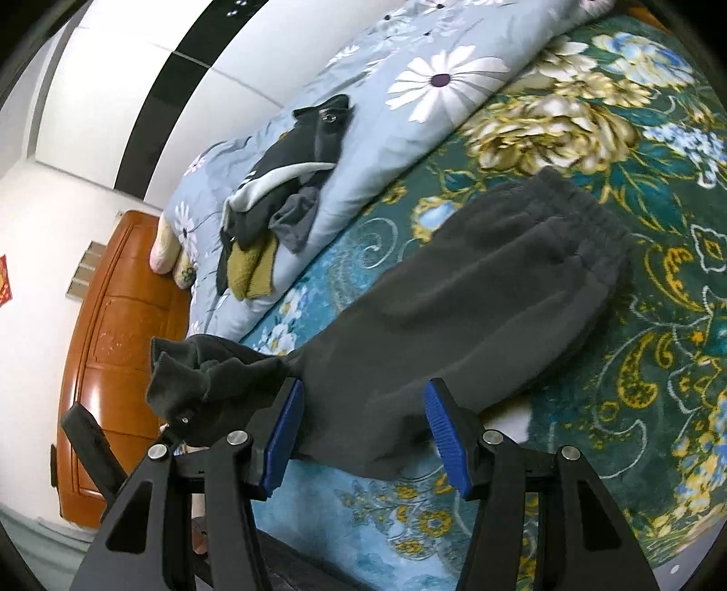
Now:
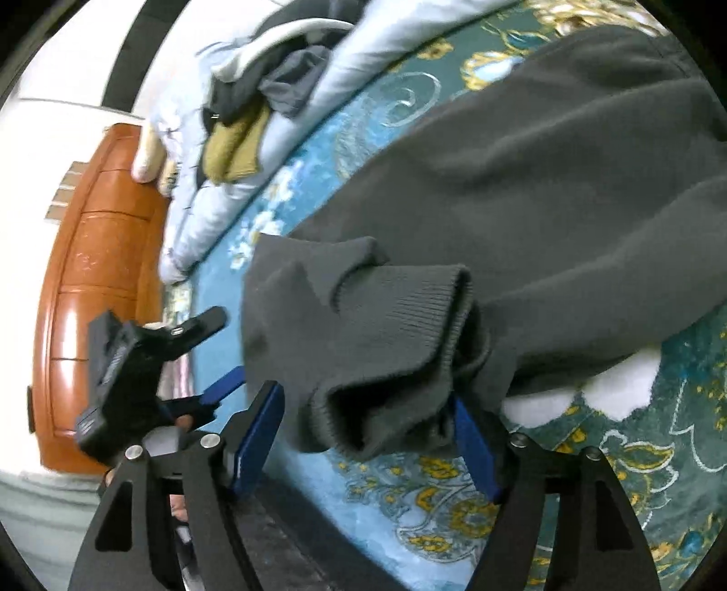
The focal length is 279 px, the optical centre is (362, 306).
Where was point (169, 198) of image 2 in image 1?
[186, 291]
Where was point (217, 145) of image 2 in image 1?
[237, 267]
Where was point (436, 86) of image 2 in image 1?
[394, 233]
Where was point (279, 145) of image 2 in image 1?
[287, 273]
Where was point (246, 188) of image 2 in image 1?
[263, 303]
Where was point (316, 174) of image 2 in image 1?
[318, 301]
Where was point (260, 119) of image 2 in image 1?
[269, 247]
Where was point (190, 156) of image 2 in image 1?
[207, 261]
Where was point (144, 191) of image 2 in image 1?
[162, 282]
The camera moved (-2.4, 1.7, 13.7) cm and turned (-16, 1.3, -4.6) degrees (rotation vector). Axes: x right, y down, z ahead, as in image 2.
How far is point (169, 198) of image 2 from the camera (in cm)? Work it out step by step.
In image 1: (186, 291)
Lens distortion: too large to triangulate
Depth by eye ~ 103.9 cm
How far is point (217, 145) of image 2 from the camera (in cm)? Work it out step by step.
In image 1: (237, 267)
Lens distortion: too large to triangulate
Depth by eye ~ 36.7 cm
